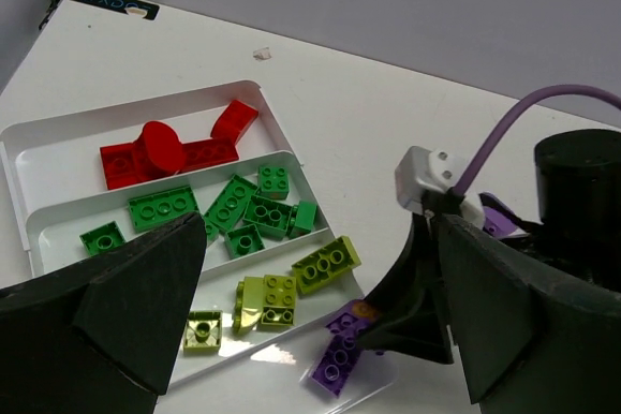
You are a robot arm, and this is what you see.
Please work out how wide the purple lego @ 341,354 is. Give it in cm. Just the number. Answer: 2.9
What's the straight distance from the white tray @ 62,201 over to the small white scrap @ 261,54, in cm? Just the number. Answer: 32.0
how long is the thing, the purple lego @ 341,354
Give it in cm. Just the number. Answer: 4.9
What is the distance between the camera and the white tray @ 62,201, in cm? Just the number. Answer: 41.2
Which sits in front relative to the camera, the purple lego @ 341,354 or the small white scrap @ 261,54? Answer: purple lego
